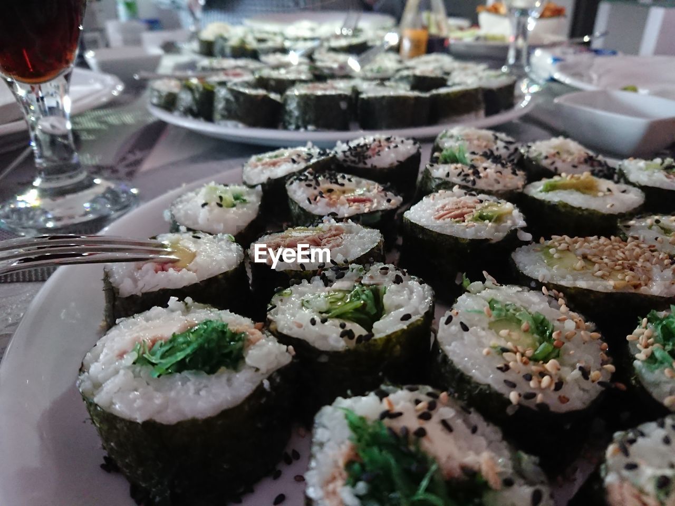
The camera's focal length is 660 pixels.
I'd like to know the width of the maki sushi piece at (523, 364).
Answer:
4.3 cm
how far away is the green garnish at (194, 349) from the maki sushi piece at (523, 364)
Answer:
7.7 cm
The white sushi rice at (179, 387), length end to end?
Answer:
4.9 cm
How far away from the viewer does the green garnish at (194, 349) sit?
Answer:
15.2 cm
